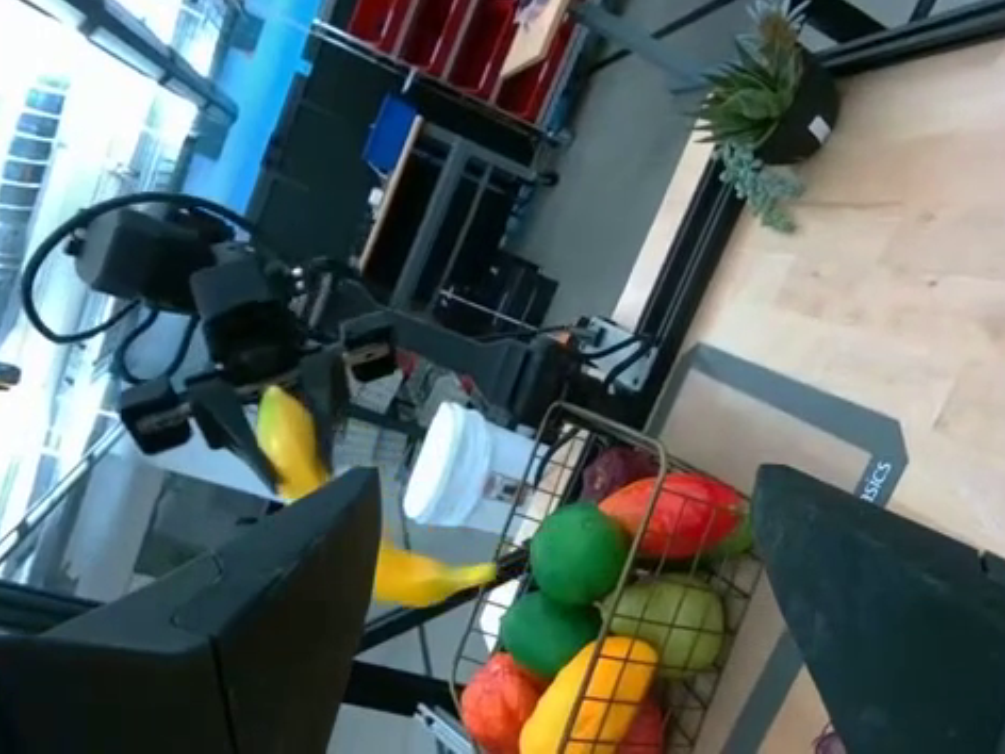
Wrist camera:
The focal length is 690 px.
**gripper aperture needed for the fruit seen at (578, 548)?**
6.4cm

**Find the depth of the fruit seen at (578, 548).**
47.3cm

